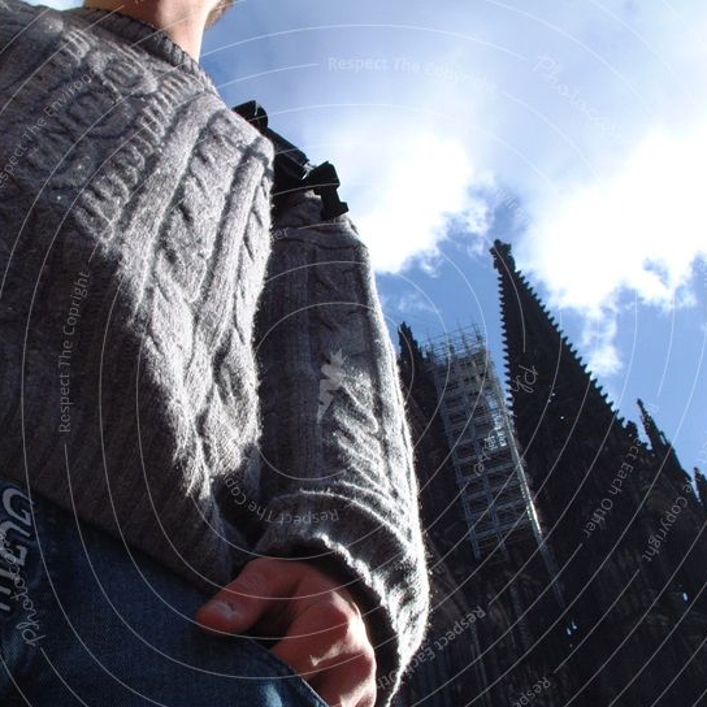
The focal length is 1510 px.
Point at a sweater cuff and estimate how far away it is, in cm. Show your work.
Position in the image: (360, 578)
Edge pixels: (287, 495), (412, 654)
Span in the image = √((412 - 287)² + (654 - 495)²) = 202 px
Actual span ≈ 14.3 cm
Distance from the camera = focal length · actual span / span in the image = 1510 · 14.3 / 202 = 106.9 cm
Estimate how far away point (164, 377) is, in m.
1.021
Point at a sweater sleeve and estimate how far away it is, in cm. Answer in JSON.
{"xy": [341, 432], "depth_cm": 116.5}
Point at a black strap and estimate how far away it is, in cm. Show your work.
Position in the image: (296, 167)
Edge pixels: (239, 105), (341, 213)
Span in the image = √((341 - 239)² + (213 - 105)²) = 149 px
Actual span ≈ 13.6 cm
Distance from the camera = focal length · actual span / span in the image = 1510 · 13.6 / 149 = 137.8 cm
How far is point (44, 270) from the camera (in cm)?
102.1
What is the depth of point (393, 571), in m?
1.091
